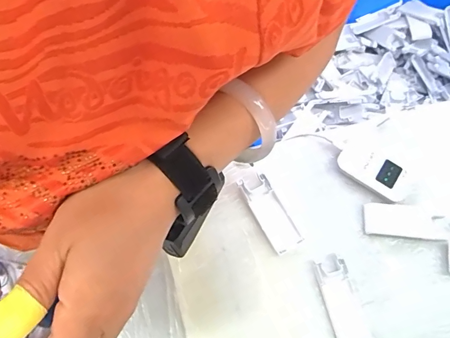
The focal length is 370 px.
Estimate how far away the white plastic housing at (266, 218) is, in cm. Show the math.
Edges: (242, 178), (286, 251)
Actual size ≈ 10.7 cm
Size in the image = √((286 - 242)² + (251 - 178)²) = 85 px
Depth = focal length × actual size / size in the image = 370 × 10.7 / 85 = 46.6 cm
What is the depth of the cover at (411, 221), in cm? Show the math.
Edges: (363, 222), (446, 230)
Actual size ≈ 10.8 cm
Size in the image = √((446 - 363)² + (230 - 222)²) = 83 px
Depth = focal length × actual size / size in the image = 370 × 10.8 / 83 = 48.1 cm
